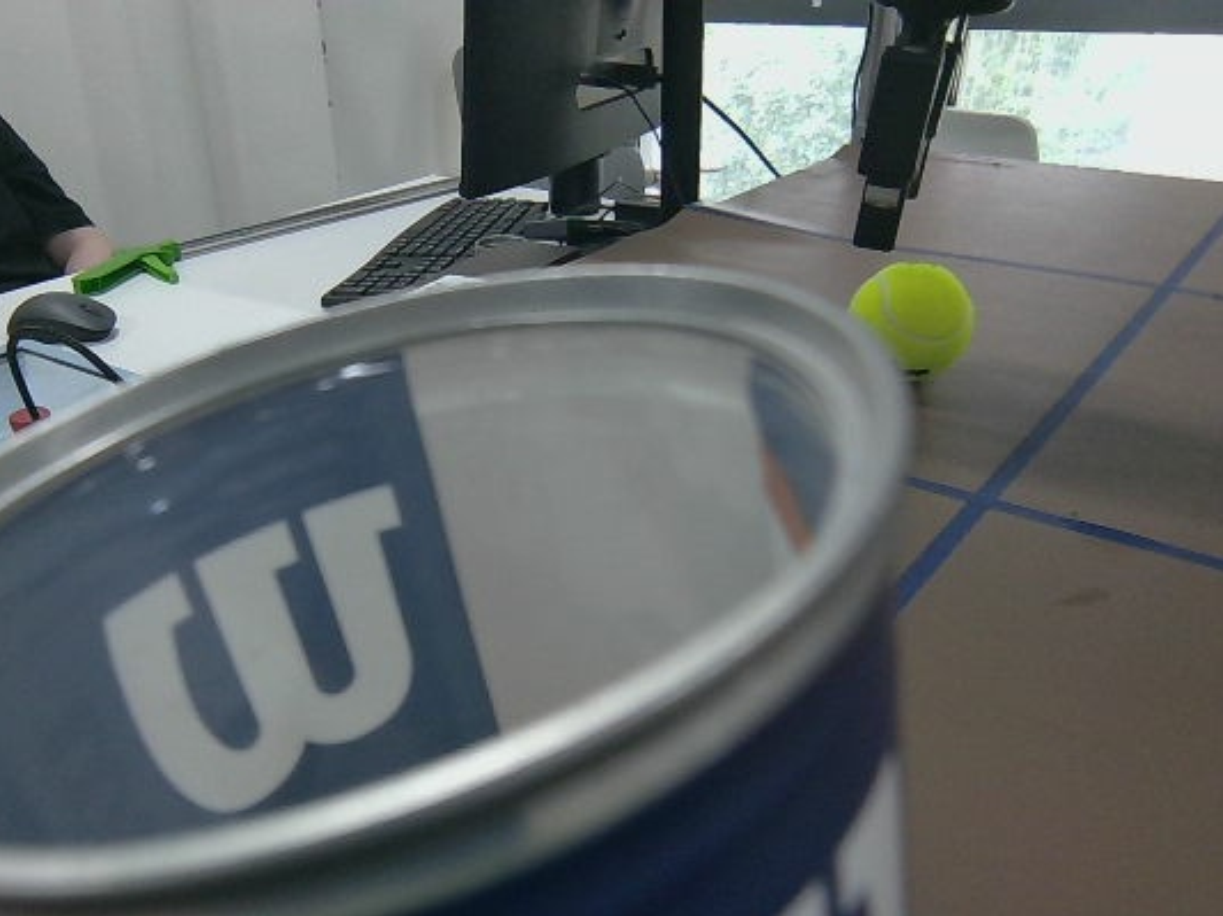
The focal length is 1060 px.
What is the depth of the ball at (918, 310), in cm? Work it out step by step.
Actual size ~ 6.6 cm
Edges: (881, 269), (960, 356)
Apparent size = sqrt((960 - 881)**2 + (356 - 269)**2) = 118 px
Depth = focal length * actual size / apparent size = 1060 * 6.6 / 118 = 59.3 cm
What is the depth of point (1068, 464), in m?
0.532
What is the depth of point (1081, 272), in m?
0.800
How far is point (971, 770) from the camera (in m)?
0.350
